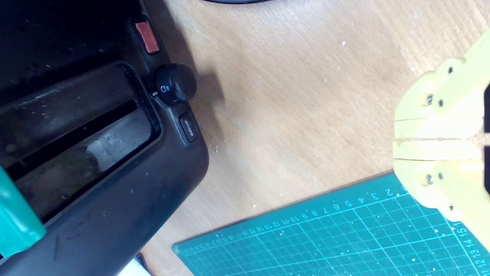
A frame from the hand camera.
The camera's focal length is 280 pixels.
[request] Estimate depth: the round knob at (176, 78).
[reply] 24.6cm
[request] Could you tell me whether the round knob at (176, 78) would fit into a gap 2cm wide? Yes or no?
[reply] no
